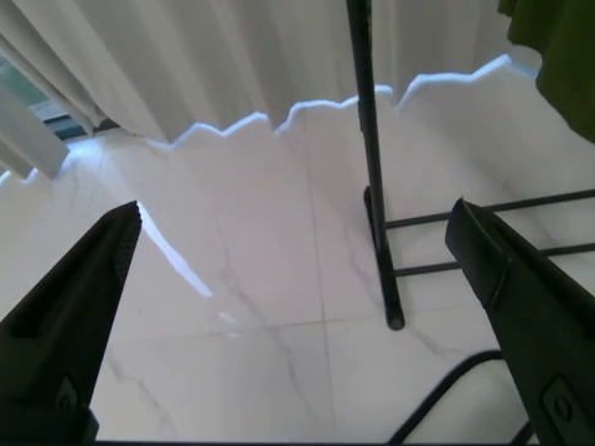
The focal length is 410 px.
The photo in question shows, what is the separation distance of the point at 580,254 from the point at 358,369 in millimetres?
580

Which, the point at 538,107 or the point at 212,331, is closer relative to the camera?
the point at 212,331

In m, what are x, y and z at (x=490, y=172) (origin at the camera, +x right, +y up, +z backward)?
(0.522, 0.137, -1.146)

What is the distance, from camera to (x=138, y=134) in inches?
57.41

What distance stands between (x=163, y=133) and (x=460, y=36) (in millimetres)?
1000

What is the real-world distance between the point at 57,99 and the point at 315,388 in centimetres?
125.9

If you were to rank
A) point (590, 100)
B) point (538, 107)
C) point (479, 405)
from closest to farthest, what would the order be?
point (590, 100) < point (479, 405) < point (538, 107)

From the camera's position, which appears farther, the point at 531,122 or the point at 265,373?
the point at 531,122

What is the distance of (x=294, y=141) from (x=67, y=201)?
850 mm

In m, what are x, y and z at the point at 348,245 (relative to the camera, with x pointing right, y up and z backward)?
(0.136, -0.063, -1.112)

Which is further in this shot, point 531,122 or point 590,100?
point 531,122

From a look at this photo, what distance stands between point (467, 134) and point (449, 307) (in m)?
0.541

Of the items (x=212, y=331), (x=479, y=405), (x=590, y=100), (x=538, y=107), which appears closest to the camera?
(x=590, y=100)

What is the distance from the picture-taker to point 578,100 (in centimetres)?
66.7

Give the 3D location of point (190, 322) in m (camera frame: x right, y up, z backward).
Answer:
(-0.292, -0.272, -1.072)

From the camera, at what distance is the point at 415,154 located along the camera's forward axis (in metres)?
1.225

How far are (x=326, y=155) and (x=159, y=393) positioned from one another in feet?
2.751

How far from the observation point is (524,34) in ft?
2.383

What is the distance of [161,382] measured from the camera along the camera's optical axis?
0.999 meters

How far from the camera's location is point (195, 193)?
1.311 meters

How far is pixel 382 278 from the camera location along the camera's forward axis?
3.353 ft

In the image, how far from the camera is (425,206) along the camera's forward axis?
44.47 inches

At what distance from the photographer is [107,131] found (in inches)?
61.12
